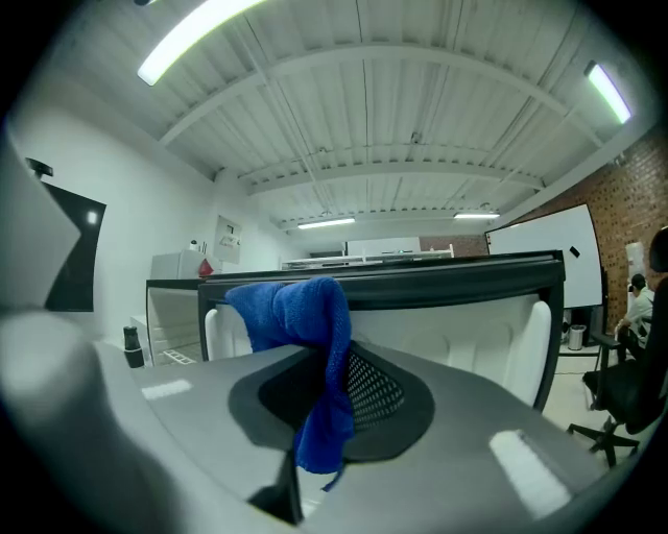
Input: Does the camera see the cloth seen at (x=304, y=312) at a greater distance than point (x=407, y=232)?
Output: No.
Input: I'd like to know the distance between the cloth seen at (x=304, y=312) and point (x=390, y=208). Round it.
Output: Approximately 3.7 m.
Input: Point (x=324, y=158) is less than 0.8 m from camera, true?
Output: No.
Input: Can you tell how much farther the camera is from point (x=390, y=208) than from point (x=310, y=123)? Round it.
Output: Approximately 1.9 m.
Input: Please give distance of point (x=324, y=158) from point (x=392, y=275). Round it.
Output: Approximately 2.3 m.
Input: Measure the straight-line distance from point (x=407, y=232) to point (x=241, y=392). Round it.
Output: Approximately 4.0 m.
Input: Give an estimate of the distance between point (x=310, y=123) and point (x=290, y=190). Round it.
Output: Approximately 1.4 m.
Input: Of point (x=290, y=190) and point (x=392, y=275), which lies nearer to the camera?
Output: Point (x=392, y=275).
